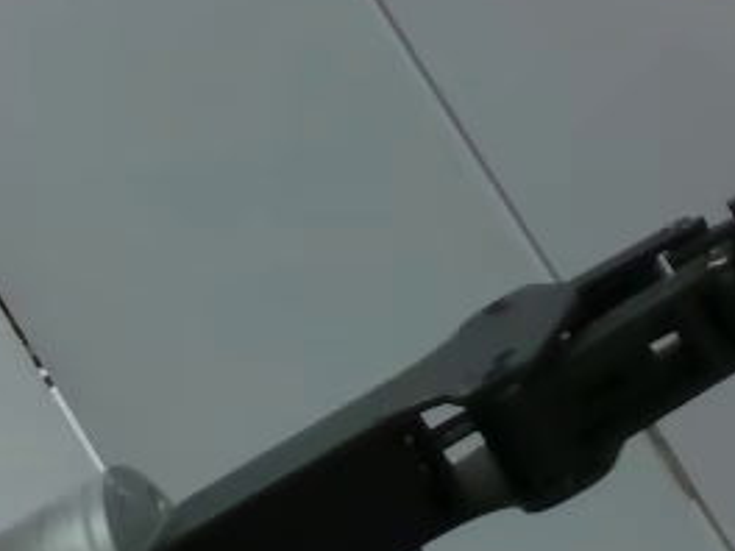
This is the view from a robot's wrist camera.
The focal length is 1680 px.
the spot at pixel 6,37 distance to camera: 88.2 cm
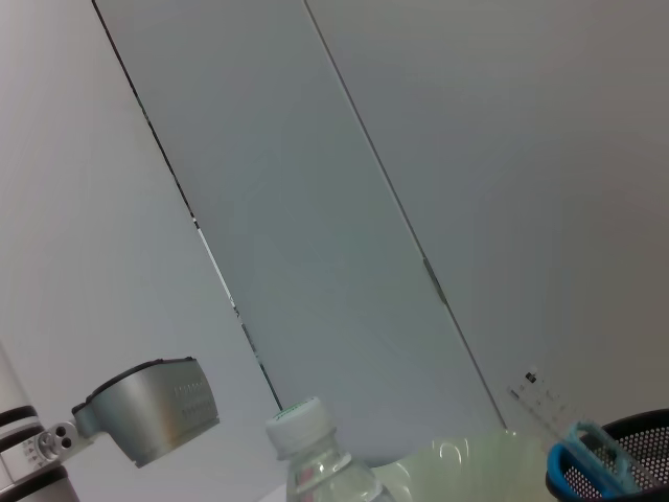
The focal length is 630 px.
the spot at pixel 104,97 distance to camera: 88.9 cm
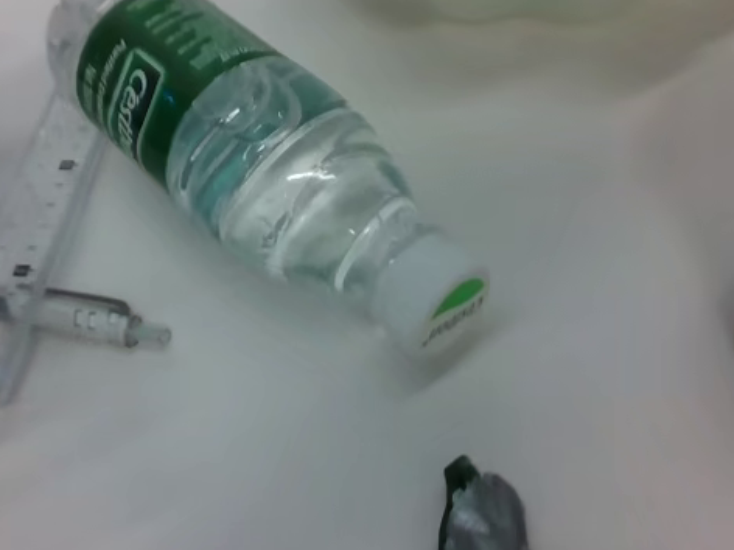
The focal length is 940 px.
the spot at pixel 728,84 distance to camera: 33.5 cm
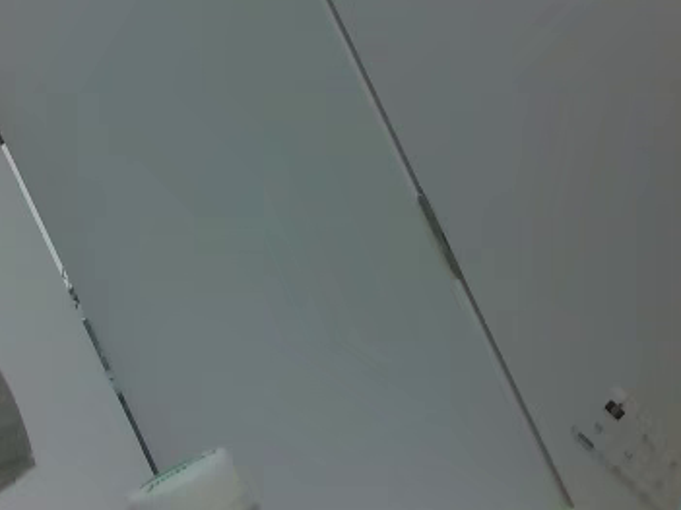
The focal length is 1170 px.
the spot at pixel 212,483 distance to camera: 32.1 cm
